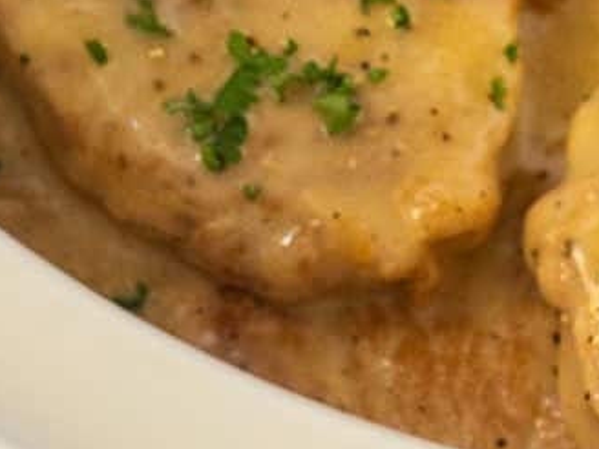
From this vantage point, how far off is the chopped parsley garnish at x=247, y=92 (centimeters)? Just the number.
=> 40.6
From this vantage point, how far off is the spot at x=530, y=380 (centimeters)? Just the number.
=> 41.6
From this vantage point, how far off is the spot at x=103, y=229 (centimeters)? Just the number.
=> 41.3
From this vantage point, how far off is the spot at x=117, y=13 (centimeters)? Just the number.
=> 40.9
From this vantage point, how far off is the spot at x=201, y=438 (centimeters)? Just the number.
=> 32.0
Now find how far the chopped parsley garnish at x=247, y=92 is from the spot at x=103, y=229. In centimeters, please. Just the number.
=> 2.5
